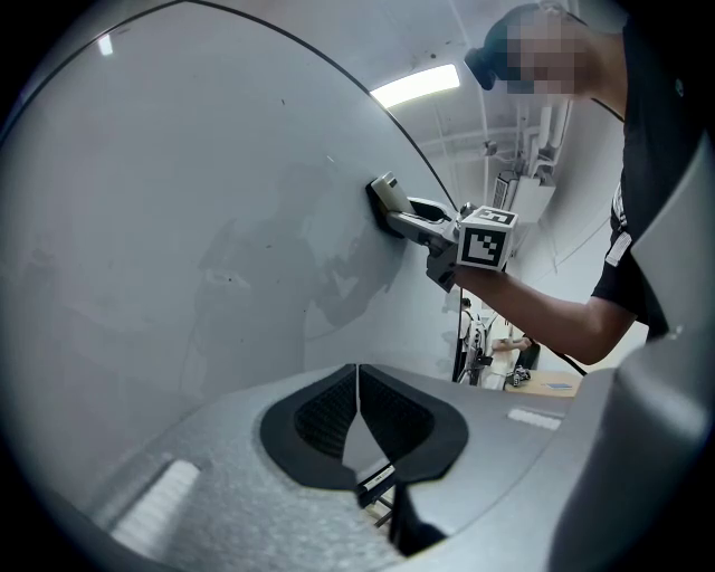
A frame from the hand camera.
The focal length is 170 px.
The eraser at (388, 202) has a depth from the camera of 26.0 centimetres.
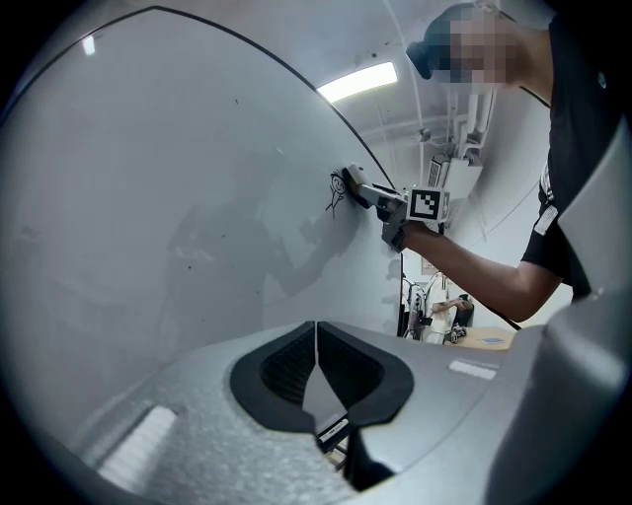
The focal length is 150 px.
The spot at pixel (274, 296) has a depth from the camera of 20.9 centimetres.
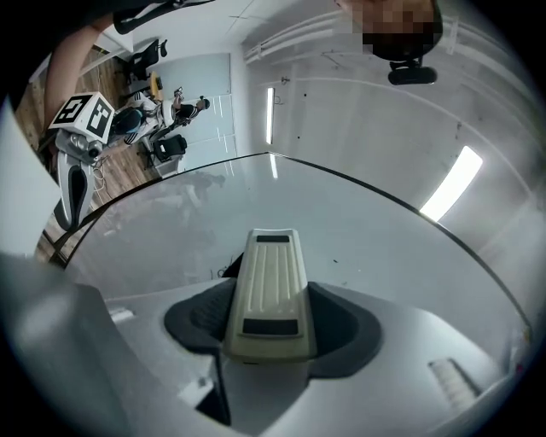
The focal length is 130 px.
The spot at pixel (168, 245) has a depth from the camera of 18.6 centimetres.
